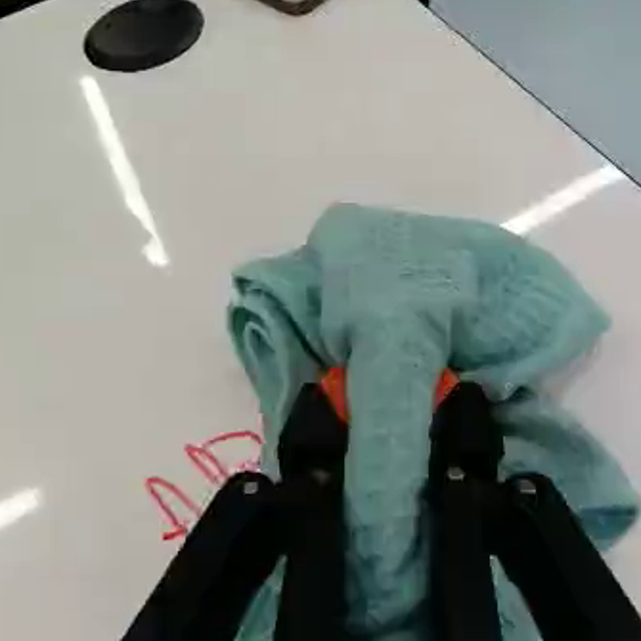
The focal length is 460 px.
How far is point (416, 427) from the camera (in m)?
0.12
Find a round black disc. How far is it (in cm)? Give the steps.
Location: (144, 33)
Endpoints: (85, 53), (201, 14)
Apparent size = √((201 − 85)² + (53 − 14)²) = 122 px
Real size ≈ 9.0 cm
Distance from the camera = focal length × real size / apparent size = 460 × 9.0 / 122 = 33.9 cm
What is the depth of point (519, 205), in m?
0.26
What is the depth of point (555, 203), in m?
0.26
